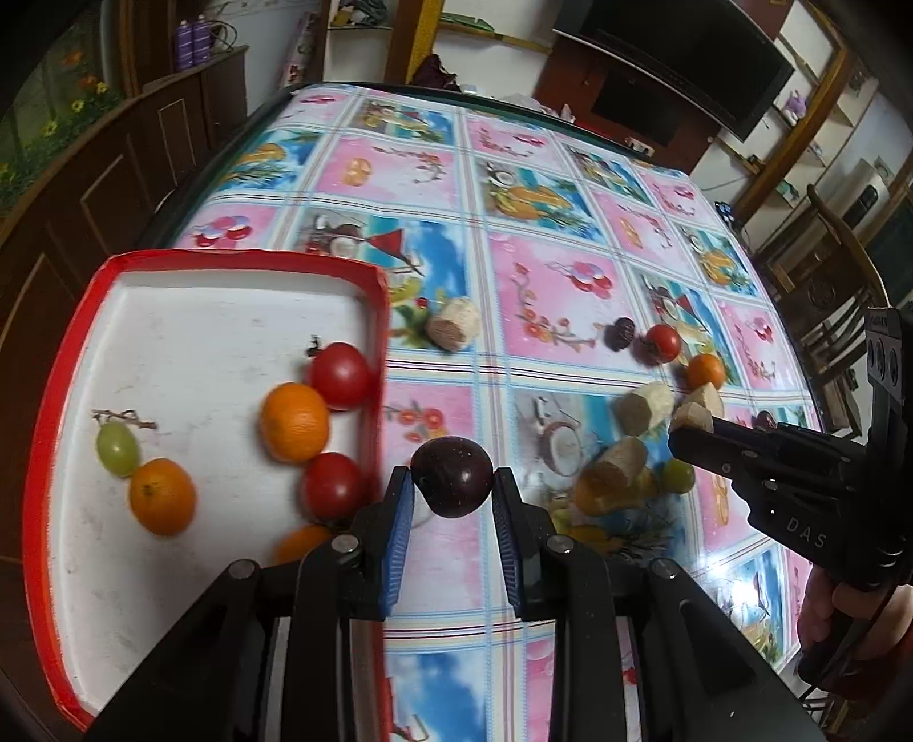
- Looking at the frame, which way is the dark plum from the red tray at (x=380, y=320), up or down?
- Down
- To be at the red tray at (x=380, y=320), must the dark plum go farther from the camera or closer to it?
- Farther
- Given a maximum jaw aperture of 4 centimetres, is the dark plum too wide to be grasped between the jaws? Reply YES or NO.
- NO
